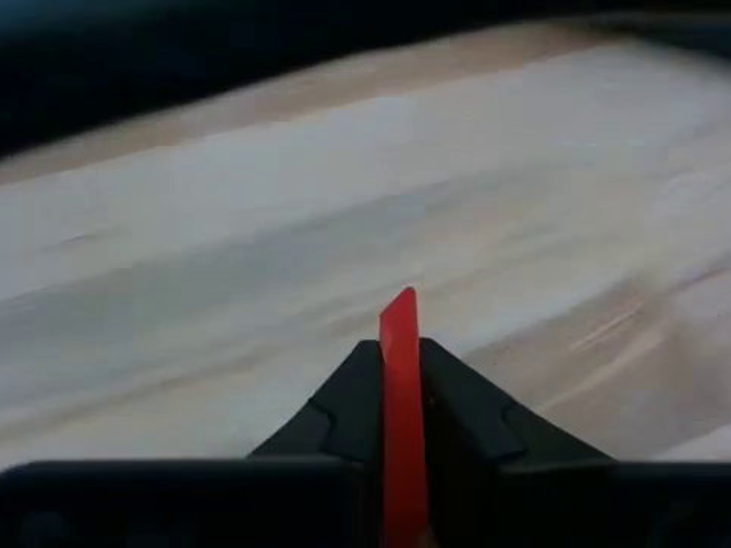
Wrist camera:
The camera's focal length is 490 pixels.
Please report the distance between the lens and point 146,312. 12.2 cm.
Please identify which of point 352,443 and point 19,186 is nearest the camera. Point 352,443.
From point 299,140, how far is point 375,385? 10.1 cm.
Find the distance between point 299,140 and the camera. 15.8 cm.
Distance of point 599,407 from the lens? 11.1 cm.
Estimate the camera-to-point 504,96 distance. 17.1 cm.
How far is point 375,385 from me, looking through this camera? 8.1 cm.
